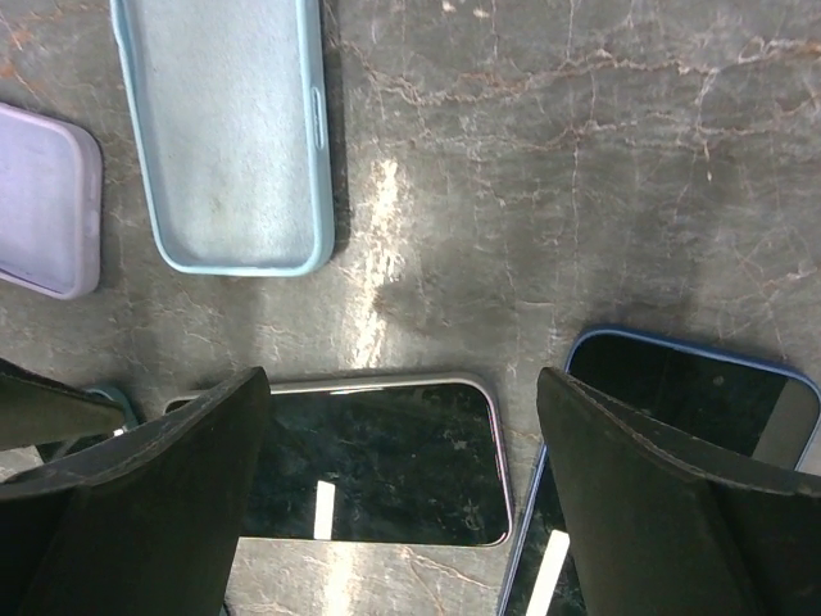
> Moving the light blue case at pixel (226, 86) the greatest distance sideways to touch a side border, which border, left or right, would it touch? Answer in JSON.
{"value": "right"}
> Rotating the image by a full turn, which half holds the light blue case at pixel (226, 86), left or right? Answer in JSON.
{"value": "left"}
